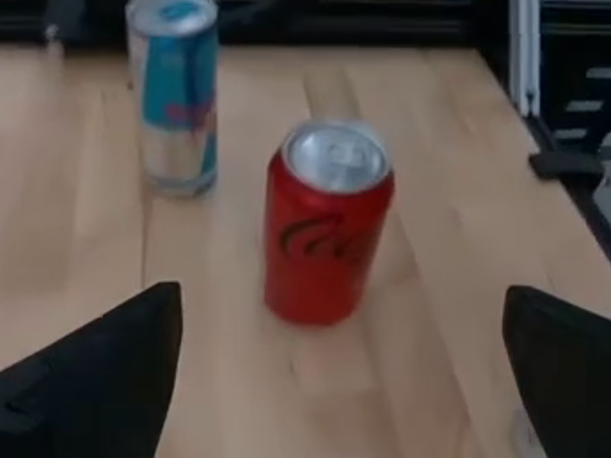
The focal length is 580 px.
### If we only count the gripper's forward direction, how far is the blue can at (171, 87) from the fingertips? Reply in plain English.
The remaining forward travel before the fingers are even with the blue can at (171, 87) is 25.5 cm.

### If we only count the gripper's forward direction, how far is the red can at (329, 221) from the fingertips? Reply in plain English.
The remaining forward travel before the fingers are even with the red can at (329, 221) is 16.5 cm.

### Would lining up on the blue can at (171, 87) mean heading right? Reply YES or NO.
NO

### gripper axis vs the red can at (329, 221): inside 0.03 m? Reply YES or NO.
NO

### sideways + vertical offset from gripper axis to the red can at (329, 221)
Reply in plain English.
The sideways and vertical offset from the gripper's axis to the red can at (329, 221) is 0.1 cm to the right and 4.2 cm down.

